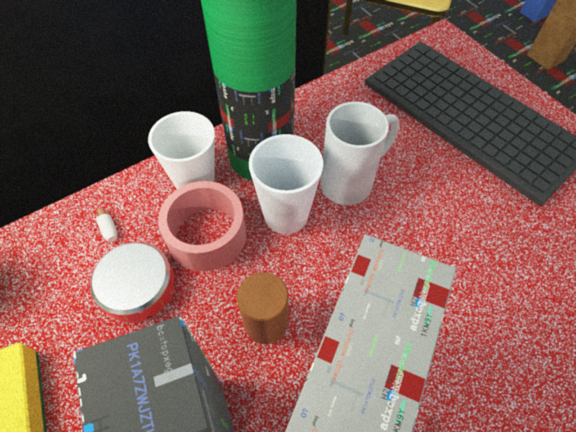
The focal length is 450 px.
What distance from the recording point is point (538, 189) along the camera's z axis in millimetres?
562

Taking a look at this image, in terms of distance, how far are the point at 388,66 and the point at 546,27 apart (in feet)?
5.333

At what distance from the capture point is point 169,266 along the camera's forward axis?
0.489 meters

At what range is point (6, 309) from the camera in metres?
0.495

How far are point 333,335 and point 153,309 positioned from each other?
0.891 ft

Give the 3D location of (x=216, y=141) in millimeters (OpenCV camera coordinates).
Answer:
(-100, -104, 622)

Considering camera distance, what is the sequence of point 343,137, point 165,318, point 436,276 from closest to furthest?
point 436,276
point 165,318
point 343,137

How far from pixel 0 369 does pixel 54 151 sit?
1.956ft

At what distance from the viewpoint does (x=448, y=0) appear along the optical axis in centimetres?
147.5

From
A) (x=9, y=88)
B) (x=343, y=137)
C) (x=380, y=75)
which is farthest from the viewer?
(x=9, y=88)

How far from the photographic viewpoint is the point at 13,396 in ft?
1.357

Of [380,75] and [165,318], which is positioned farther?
[380,75]

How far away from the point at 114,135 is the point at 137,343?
0.790 meters

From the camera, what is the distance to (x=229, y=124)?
20.23 inches

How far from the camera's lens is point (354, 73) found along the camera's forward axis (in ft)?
2.278

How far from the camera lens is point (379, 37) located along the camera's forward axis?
2.087 meters

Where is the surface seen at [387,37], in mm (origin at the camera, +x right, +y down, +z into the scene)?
(467, -837, 2089)

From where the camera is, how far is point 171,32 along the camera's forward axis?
866mm

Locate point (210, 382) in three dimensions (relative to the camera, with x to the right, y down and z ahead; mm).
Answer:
(-60, 130, 347)

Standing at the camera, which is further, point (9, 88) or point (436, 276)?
point (9, 88)

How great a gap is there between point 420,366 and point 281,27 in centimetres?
30.8

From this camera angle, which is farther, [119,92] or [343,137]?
[119,92]

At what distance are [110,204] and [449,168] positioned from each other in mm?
446
